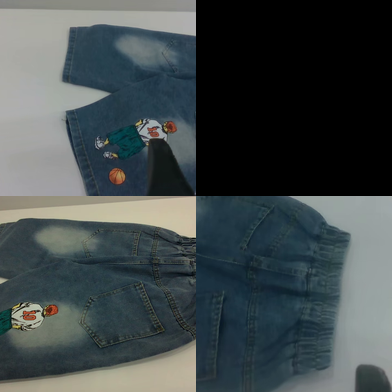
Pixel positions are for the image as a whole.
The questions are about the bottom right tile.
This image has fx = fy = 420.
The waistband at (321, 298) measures 4 cm across.
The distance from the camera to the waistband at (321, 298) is 52 cm.
